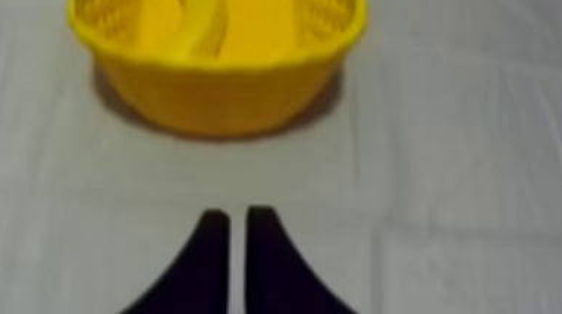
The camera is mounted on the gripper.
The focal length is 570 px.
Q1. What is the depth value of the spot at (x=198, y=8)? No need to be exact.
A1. 43 centimeters

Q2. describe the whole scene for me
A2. A yellow basket with a curved yellow item inside sits at the top of the view on a pale, creased surface. Two dark gripper fingers point in from the bottom edge. The image is fairly blurry.

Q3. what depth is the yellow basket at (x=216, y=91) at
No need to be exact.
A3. 32 centimeters

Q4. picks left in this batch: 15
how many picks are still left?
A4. There are 15 picks left in this batch.

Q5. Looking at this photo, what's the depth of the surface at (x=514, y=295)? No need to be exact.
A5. 36 centimeters

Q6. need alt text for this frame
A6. Blurry wrist-camera view of dark gripper fingers facing a yellow basket on a pale surface.

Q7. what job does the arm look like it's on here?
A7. It looks like a pick or place job involving the container ahead, though the frame doesn't show which.

